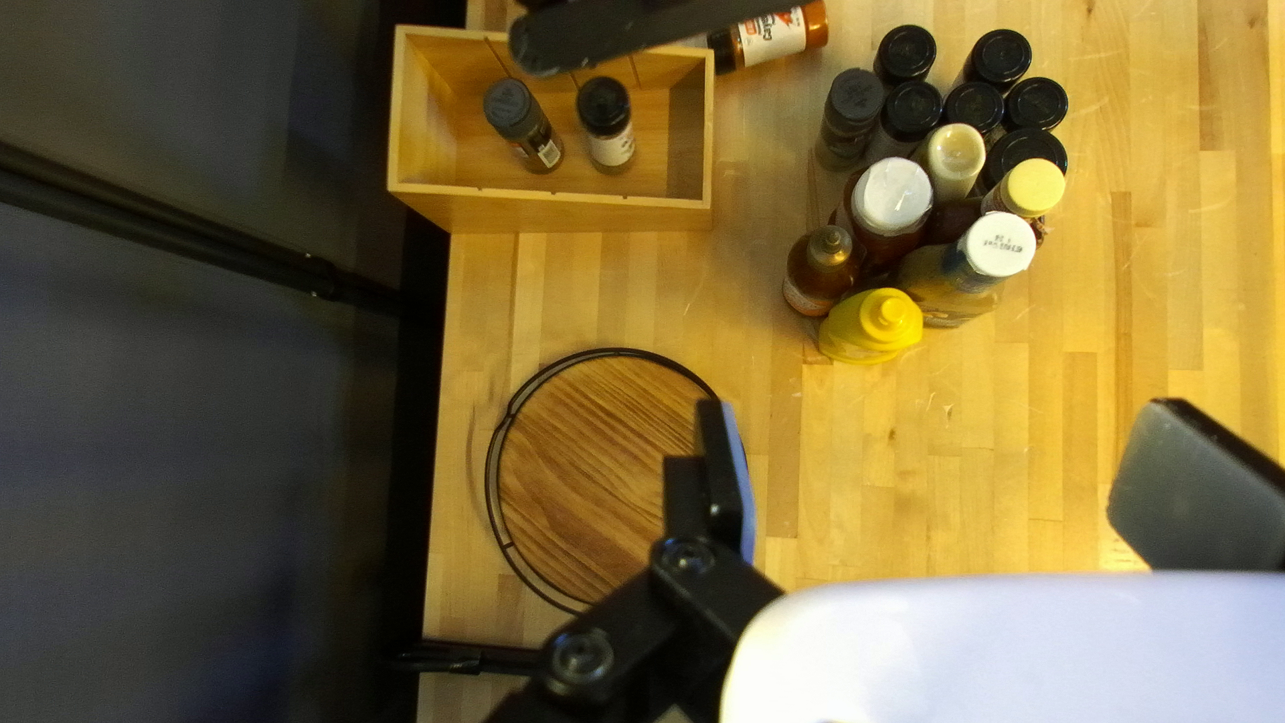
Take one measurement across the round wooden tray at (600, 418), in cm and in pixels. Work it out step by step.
True size ≈ 24.1 cm
Opposite edges: (534, 589), (632, 349)
Apparent size = √((632 − 534)² + (589 − 349)²) = 259 px
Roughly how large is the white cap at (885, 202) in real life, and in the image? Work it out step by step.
True size ≈ 5.6 cm
Opposite edges: (865, 223), (920, 167)
Apparent size = √((920 − 865)² + (223 − 167)²) = 78 px
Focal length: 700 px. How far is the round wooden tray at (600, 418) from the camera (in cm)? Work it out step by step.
Distance = focal length × true size / apparent size = 700 × 24.1 / 259 = 65.1 cm
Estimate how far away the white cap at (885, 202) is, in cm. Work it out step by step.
Distance = focal length × true size / apparent size = 700 × 5.6 / 78 = 50.3 cm
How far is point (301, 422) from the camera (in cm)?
73.7
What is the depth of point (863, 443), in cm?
64.2
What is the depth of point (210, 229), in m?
0.614
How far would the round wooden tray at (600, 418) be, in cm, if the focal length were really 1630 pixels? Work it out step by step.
Distance = focal length × true size / apparent size = 1630 × 24.1 / 259 = 151.7 cm
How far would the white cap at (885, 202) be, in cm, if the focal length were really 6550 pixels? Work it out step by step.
Distance = focal length × true size / apparent size = 6550 × 5.6 / 78 = 470.3 cm
